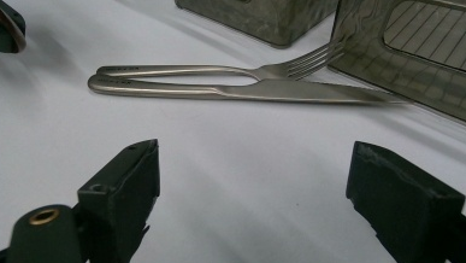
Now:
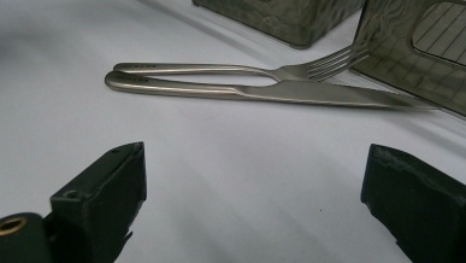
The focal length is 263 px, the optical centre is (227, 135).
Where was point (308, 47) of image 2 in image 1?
[289, 47]
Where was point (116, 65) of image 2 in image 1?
[99, 69]
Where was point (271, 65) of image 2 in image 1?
[252, 65]
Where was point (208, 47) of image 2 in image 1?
[191, 49]
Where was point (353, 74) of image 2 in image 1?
[331, 71]
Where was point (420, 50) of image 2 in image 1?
[393, 47]
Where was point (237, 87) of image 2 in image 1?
[218, 87]
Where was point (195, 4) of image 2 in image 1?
[179, 6]
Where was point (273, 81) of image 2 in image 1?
[254, 80]
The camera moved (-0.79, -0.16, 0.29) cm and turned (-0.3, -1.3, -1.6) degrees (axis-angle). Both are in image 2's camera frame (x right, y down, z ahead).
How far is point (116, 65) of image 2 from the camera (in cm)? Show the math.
Match in image 1: (99, 69)
Lens distortion: small
With the camera's turn undone = (99, 69) rotated by (0.3, 1.3, 1.6) degrees = (108, 65)
Parallax in x = 108 − 116 = -8 px, too small to triangulate
Depth ≈ 22.0 cm
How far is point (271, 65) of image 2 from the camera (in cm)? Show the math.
Match in image 1: (252, 65)
Lens distortion: small
With the camera's turn undone = (252, 65) rotated by (0.3, 1.3, 1.6) degrees = (260, 64)
Parallax in x = 260 − 271 = -11 px
Pixels from centre = 260 − 227 = 33 px
Depth = (focal length × move right − pixels from centre × move ahead) ÷ parallax = (263 × (-0.79) − 33 × 0.29) ÷ (-11) = (-207.77 − 9.57) ÷ (-11) = -217.34 ÷ (-11) = 19.8 cm
